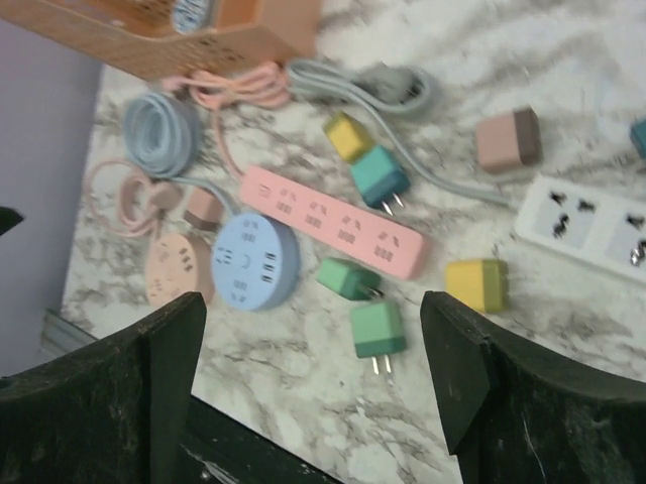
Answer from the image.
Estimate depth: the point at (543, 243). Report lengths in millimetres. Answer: Its depth is about 308mm.
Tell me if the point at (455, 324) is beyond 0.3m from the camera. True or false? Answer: false
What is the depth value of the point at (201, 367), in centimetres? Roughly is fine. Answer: About 55cm from the camera.
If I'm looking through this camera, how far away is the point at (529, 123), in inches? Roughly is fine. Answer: Its depth is about 13in.
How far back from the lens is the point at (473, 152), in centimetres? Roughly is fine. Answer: It's about 37cm away.
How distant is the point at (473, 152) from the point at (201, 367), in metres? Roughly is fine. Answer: I'd say 0.41m.
